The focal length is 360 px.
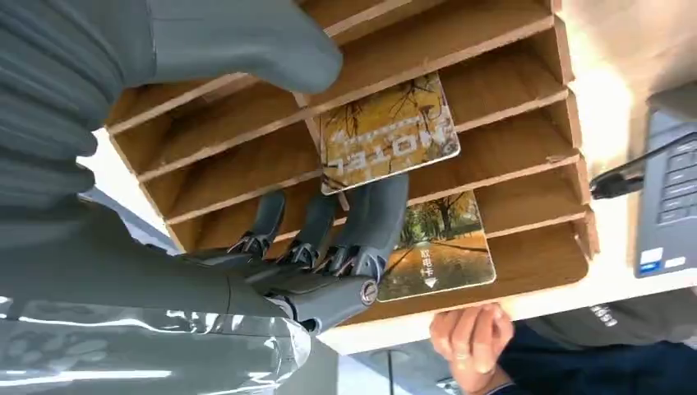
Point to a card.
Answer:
(386,131)

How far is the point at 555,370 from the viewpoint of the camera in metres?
0.782

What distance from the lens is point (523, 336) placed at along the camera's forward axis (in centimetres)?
85.4

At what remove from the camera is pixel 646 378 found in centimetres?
70.9
